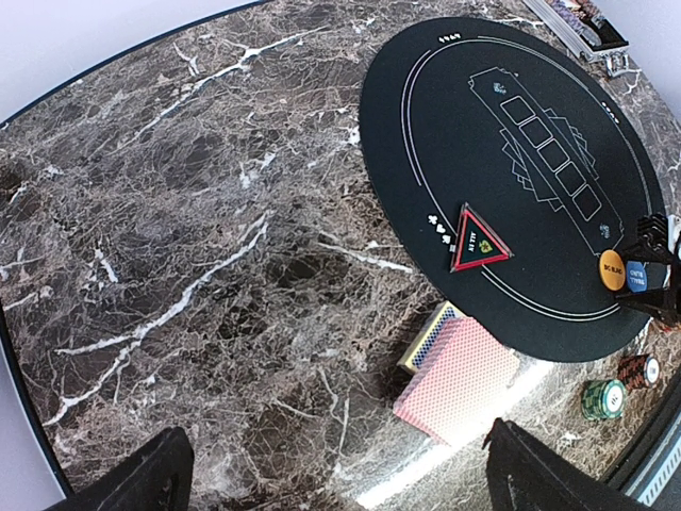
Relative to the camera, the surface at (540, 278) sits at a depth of 327 mm.
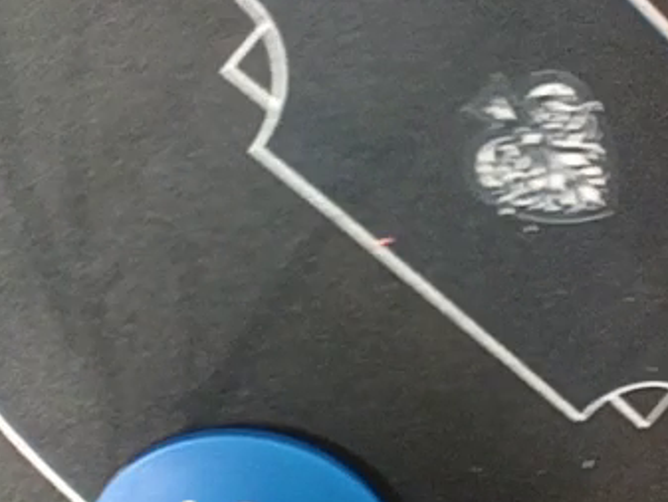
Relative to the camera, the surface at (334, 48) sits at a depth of 84 mm.
